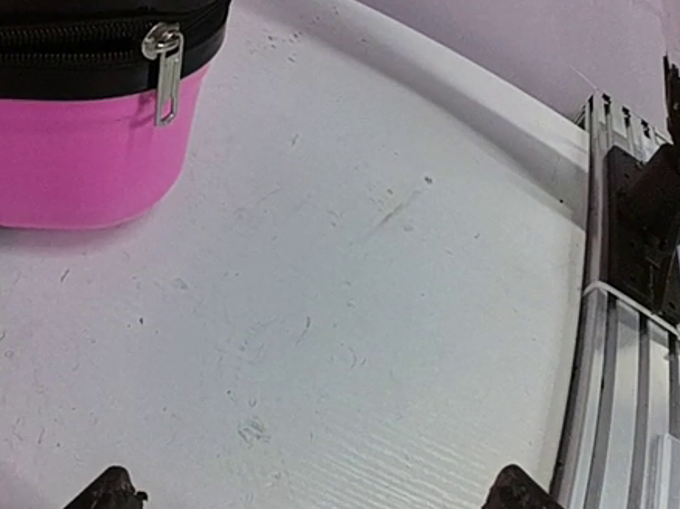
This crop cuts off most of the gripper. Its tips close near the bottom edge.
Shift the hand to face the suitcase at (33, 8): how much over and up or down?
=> left 8.8 centimeters / up 8.9 centimeters
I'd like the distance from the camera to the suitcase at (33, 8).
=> 13.9 centimeters
